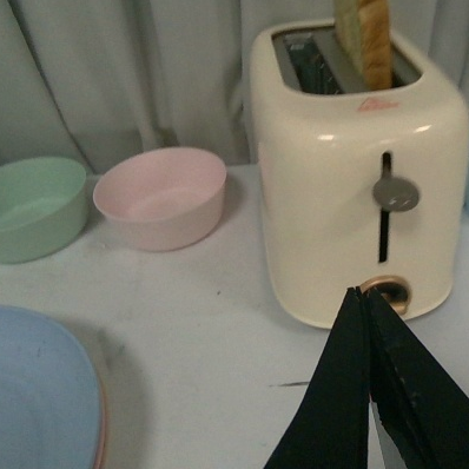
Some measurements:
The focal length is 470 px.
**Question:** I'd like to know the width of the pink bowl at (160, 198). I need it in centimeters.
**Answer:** 11.3

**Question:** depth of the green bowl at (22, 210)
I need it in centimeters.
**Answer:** 46.0

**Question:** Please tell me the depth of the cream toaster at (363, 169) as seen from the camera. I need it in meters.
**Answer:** 0.249

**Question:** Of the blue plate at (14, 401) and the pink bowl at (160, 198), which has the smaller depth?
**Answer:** blue plate

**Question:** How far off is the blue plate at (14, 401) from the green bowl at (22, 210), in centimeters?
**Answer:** 22.5

